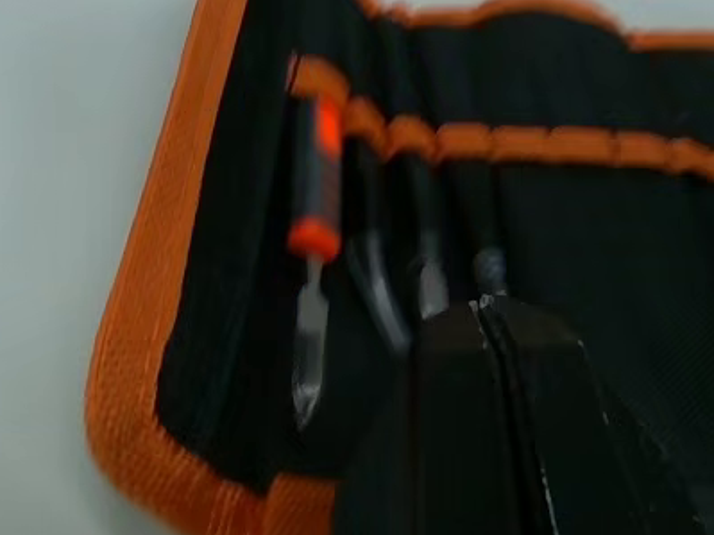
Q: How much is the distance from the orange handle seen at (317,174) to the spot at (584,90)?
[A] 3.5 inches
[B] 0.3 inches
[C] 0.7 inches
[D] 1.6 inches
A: A
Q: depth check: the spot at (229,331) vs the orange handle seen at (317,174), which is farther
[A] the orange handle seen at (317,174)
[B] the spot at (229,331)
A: A
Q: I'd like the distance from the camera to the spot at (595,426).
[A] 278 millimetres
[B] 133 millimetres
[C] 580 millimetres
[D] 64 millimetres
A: D
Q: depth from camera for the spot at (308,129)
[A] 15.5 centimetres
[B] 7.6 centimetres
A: A
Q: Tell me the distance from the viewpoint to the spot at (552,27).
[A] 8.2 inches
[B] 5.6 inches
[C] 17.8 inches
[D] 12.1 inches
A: A
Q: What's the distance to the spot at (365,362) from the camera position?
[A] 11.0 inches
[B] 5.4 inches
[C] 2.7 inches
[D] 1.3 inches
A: B
